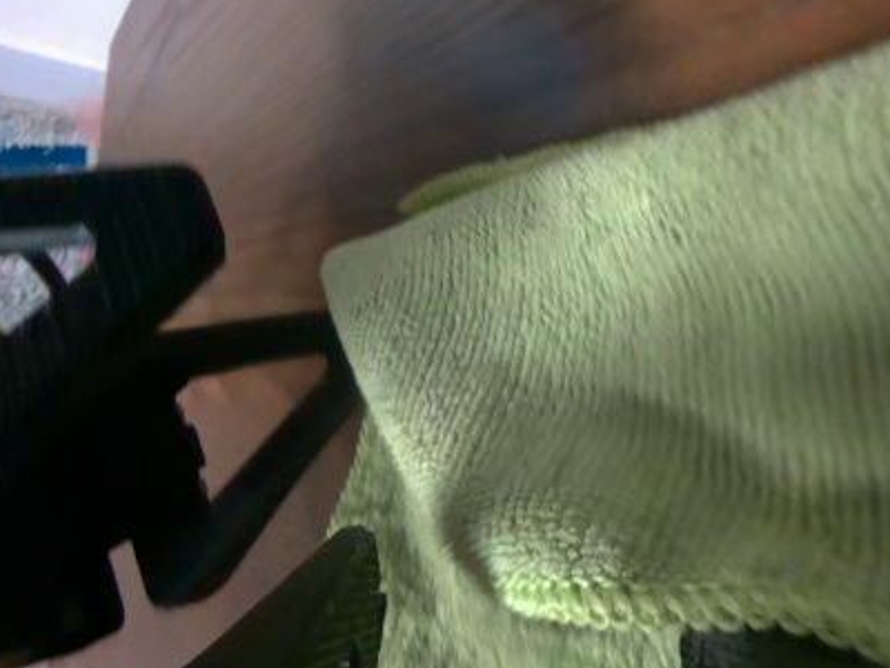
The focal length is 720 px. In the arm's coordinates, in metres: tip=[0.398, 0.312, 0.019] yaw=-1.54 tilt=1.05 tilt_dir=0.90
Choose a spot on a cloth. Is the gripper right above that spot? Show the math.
Cloth: at (790, 344)
Where the gripper would land: (519, 580)
Error right in the image ≈ 0.030 m
Error up in the image ≈ 0.030 m
Image right, in the arm's axes = (cos(yaw), sin(yaw)) = (cos(-1.54), sin(-1.54)) = (0.031, -1.000)
Image up, in the arm's axes = (-sin(yaw), cos(yaw)) = (1.000, 0.031)
Move = error right · image right + error up · image up = 0.030 · (0.031, -1.000) + 0.030 · (1.000, 0.031) = (0.031, -0.029) m
Target = tip + move = (0.398, 0.312) + (0.031, -0.029) = (0.429, 0.283) m
Length of the move = √(0.031² + (-0.029)²) = 0.042 m
Lined up (within 0.02 m)? 0.042 ≥ 0.02, so no
